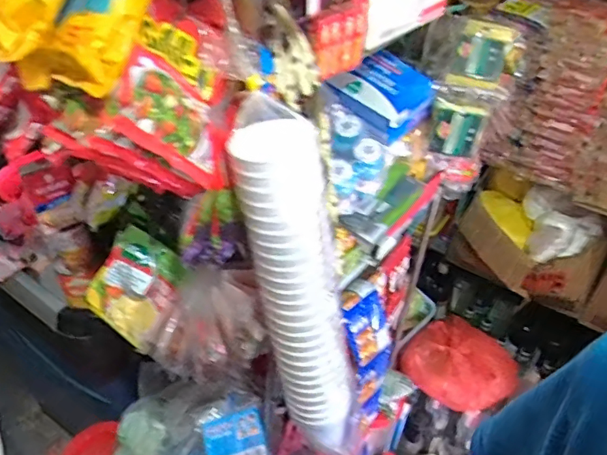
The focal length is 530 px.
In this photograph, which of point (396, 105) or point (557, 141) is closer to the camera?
point (396, 105)

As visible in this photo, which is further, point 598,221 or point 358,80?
point 598,221

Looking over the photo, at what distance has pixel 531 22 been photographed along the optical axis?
94.6 cm

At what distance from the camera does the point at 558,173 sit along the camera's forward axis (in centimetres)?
108.6

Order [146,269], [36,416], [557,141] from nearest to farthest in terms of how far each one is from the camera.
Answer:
[146,269] < [557,141] < [36,416]

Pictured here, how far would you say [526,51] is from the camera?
94.6 cm

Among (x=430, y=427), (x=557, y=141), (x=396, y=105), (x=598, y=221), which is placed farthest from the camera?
(x=430, y=427)

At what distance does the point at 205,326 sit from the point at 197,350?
28 millimetres

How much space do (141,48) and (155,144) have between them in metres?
0.075

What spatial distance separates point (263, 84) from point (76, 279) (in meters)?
0.554

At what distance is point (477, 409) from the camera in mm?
1259

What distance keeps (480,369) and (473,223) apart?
0.357 metres

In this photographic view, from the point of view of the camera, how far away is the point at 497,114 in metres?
0.863

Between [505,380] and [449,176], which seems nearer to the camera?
[449,176]

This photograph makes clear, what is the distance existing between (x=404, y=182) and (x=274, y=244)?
37.8 cm

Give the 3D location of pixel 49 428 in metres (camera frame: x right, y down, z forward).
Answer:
(-0.732, 0.578, 1.515)

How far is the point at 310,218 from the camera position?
485mm

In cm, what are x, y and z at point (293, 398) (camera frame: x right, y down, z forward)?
(-1.1, 20.1, 61.8)

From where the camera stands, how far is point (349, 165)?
0.691 m

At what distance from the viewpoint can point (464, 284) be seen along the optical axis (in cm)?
164.9

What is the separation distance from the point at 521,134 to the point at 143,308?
33.01 inches

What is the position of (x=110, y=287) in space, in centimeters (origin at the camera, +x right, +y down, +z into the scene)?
(-23.9, 7.4, 65.0)

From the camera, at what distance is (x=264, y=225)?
0.476m
